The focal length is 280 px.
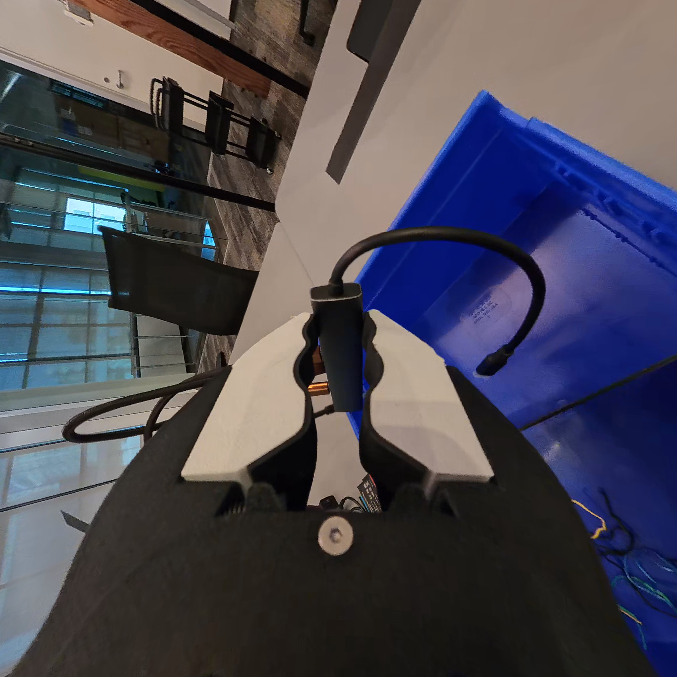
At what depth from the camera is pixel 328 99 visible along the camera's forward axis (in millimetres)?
422

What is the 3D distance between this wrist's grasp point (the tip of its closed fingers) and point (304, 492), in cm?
37.4

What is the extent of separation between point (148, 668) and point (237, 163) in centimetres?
342.8

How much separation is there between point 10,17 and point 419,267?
4154 mm

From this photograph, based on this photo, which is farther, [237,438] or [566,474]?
[566,474]

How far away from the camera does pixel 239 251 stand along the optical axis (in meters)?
2.834

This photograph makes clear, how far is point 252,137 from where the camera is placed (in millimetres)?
2141

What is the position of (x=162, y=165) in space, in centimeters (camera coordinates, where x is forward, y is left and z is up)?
(471.8, 293.1, 287.9)

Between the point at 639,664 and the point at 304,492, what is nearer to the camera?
the point at 639,664

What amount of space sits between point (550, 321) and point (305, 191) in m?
0.419

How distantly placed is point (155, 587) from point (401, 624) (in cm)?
3.7

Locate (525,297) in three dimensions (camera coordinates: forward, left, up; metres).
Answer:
(0.221, -0.145, 0.032)

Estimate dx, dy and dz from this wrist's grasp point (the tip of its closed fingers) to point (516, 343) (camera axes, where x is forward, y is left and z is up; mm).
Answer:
(13, -98, -13)

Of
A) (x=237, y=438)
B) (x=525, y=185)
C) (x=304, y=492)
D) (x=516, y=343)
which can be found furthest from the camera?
(x=304, y=492)

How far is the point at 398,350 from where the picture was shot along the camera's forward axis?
10.0cm

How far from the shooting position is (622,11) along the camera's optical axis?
6.85 inches

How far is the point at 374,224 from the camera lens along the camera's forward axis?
0.355 metres

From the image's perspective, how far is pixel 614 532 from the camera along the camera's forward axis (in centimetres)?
18.3

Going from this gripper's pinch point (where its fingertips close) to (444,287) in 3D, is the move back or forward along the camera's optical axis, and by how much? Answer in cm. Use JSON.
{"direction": "forward", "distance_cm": 12.6}

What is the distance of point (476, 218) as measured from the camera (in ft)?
0.680

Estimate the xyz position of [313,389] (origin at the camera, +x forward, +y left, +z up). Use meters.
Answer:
(0.267, 0.023, -0.048)

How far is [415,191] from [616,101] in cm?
13.9

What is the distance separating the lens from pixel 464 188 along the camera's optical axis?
0.600 feet

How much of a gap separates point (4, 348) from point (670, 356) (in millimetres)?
6313

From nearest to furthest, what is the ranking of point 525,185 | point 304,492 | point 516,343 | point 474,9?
point 516,343
point 525,185
point 474,9
point 304,492

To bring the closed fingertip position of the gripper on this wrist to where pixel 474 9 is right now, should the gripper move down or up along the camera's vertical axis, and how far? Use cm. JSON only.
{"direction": "up", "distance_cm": 27.4}
